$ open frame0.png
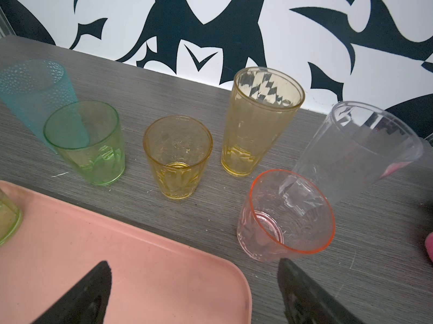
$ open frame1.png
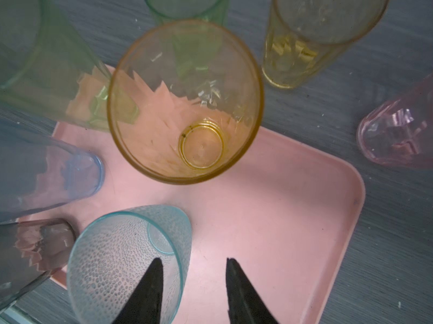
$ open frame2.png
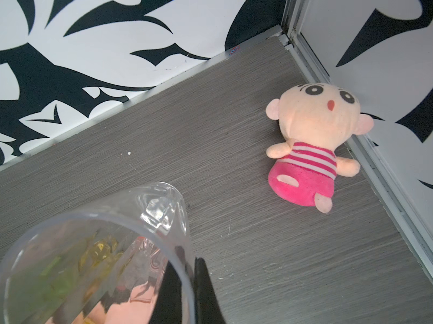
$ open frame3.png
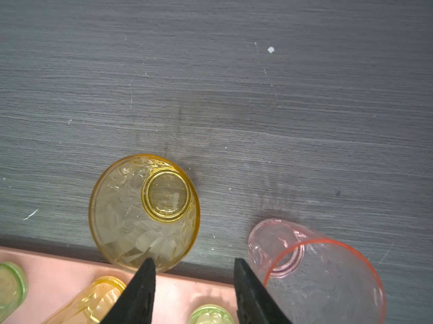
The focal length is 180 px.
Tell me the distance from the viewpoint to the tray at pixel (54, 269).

It's about 20.3 cm away.

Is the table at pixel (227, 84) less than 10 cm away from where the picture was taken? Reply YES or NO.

NO.

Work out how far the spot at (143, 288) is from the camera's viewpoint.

Around 7.6 cm.

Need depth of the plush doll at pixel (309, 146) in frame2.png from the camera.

28.6 cm.

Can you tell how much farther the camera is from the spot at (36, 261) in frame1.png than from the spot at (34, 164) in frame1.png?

Depth difference is 3.4 cm.

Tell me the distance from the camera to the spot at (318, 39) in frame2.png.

That's 42.0 cm.

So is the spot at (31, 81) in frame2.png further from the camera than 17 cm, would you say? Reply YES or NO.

YES.

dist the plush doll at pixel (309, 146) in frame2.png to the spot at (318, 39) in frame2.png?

Around 27.3 cm.

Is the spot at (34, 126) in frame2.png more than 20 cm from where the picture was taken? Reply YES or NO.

YES.

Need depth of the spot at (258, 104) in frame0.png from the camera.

Roughly 20.3 cm.

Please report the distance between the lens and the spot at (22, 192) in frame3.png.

The spot at (22, 192) in frame3.png sits about 20.3 cm away.

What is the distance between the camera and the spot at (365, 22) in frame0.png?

Estimated at 38.4 cm.

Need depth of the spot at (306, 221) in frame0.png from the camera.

Maybe 22.1 cm.

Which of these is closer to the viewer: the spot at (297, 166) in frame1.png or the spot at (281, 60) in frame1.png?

I'd say the spot at (281, 60) in frame1.png.

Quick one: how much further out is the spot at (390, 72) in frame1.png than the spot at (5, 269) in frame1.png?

Approximately 11.2 cm.

